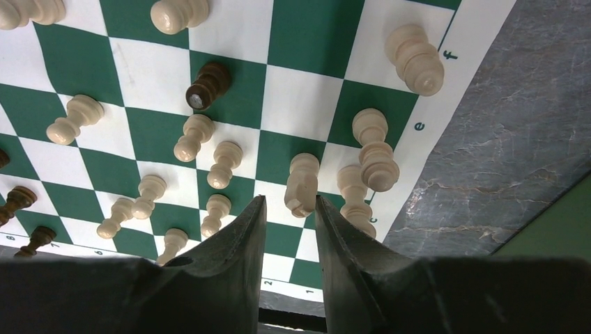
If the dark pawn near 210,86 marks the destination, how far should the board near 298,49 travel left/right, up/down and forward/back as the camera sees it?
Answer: 1.5 in to the left, then 0.7 in down, then 0.2 in back
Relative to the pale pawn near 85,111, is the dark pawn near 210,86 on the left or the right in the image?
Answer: Right
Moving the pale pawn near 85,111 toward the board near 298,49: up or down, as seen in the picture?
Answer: Up
